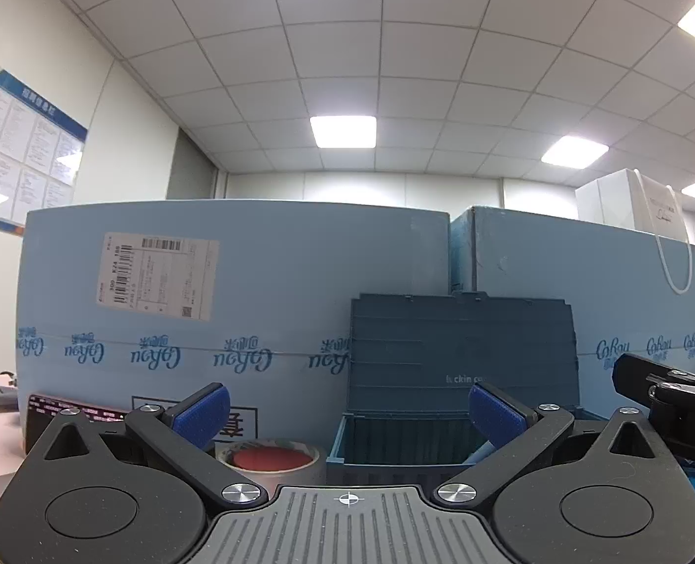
[INFO] range to the dark blue storage box at (x=399, y=453) (mm): 265
[INFO] the tape roll at (x=271, y=459) depth (mm): 264
[INFO] the surface at (x=322, y=480) vs the surface at (x=560, y=562) farther: surface at (x=322, y=480)
[INFO] proximity winner the surface at (x=119, y=153) vs the surface at (x=165, y=400): surface at (x=165, y=400)
[INFO] camera range to the surface at (x=560, y=123) (mm): 2634
[INFO] camera-to-surface at (x=636, y=93) distance (mm): 1900
[INFO] est. distance the dark blue storage box at (x=399, y=453) to the tape roll at (x=271, y=459) (mm): 101
[INFO] camera range to the surface at (x=117, y=324) (mm): 303
